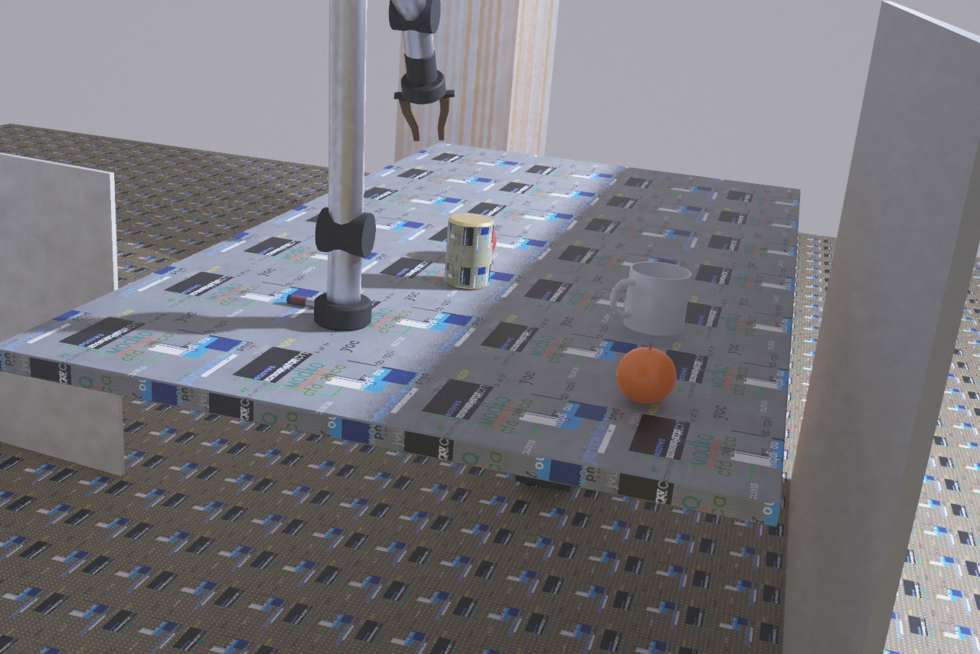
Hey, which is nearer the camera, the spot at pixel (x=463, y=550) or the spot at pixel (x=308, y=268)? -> the spot at pixel (x=308, y=268)
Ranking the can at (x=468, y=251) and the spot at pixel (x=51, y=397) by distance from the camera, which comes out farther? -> the spot at pixel (x=51, y=397)
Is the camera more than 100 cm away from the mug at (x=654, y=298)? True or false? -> true
